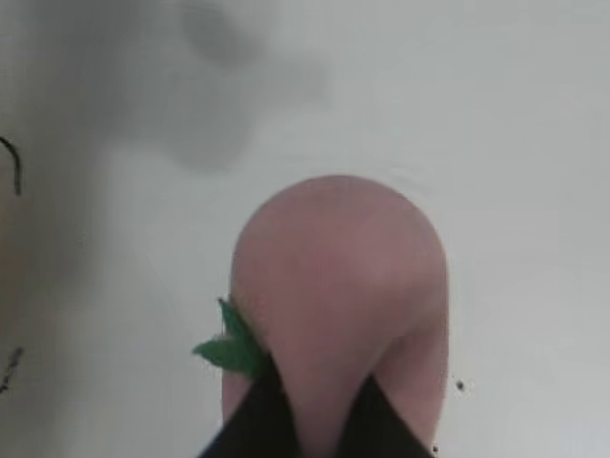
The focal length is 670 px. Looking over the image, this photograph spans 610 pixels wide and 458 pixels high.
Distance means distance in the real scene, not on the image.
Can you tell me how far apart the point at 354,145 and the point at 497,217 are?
82 millimetres

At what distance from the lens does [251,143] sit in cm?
35.9

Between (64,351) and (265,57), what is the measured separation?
0.193 meters

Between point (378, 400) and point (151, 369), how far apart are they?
11.38 inches

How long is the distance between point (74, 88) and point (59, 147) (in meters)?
0.033

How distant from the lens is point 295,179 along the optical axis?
1.167 ft

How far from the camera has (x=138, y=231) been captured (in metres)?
0.366

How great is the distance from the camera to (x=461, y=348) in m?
0.345

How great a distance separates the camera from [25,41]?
375mm

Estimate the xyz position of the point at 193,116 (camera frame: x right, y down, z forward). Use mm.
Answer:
(-60, -61, 363)

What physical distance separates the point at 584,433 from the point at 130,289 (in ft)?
0.804

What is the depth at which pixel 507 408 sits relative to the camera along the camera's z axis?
1.124 ft

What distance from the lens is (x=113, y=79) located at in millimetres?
368

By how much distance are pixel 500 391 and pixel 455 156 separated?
0.122 m

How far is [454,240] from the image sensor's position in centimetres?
34.6

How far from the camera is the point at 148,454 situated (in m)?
0.365

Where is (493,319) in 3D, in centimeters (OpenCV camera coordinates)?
(9.6, 4.6, 34.3)

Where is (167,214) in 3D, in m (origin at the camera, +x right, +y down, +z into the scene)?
(-0.074, -0.008, 0.365)
